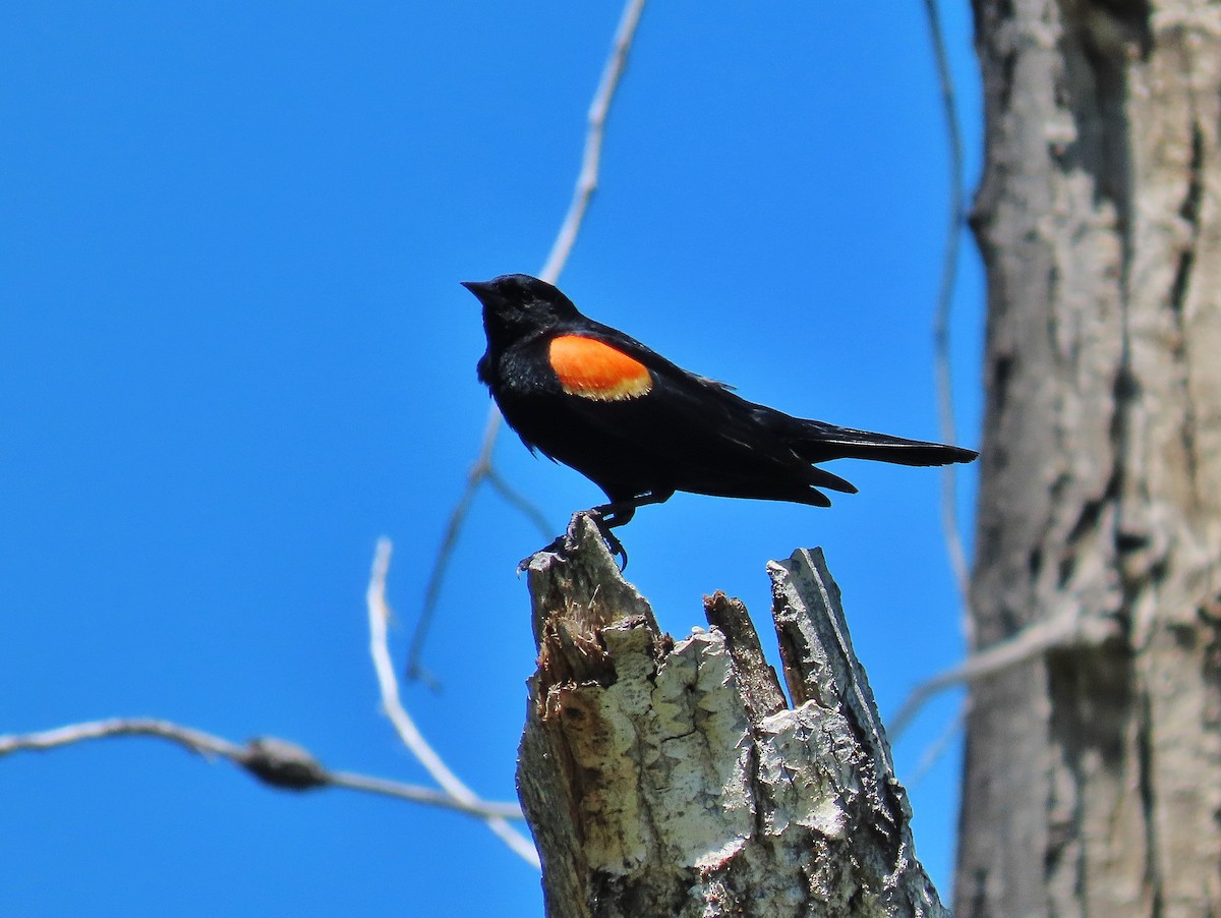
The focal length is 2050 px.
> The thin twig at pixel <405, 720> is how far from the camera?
0.689 metres, roughly.
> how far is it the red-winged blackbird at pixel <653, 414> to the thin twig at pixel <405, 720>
Just about 0.244 metres.
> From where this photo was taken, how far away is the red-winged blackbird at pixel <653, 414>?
0.890 metres.
